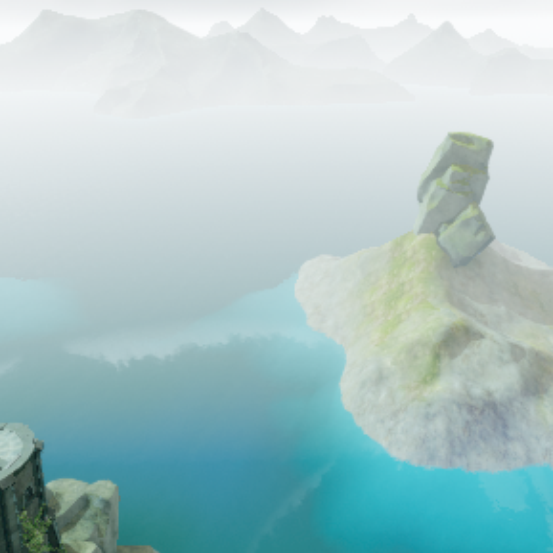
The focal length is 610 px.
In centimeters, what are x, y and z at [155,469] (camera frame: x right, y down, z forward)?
(-1346, 2180, 7761)

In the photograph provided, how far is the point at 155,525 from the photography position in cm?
7002

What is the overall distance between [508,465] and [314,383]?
91.8ft

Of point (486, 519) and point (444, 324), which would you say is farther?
point (444, 324)

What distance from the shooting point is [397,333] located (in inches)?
2971

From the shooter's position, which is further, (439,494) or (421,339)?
(421,339)

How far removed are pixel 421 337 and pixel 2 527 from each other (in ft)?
145

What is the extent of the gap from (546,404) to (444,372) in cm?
1067

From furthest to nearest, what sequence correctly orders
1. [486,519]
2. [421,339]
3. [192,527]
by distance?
[421,339] > [192,527] > [486,519]

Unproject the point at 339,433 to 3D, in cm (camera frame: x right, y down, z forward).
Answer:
(731, 1648, 6965)

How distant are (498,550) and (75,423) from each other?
53.5m

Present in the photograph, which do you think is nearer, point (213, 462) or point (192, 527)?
point (192, 527)

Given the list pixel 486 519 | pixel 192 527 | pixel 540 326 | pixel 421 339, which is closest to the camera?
pixel 486 519

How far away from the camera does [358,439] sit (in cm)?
6729

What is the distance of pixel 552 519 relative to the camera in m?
57.2

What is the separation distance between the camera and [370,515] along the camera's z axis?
2375 inches

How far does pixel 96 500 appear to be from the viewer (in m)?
53.6

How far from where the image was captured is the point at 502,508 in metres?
57.8

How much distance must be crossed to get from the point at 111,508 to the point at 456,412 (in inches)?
1290

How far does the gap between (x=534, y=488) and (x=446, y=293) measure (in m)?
25.4

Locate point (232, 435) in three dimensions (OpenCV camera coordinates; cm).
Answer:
(-470, 1836, 7812)

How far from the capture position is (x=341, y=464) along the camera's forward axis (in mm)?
66879

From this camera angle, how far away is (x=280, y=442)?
73548 mm
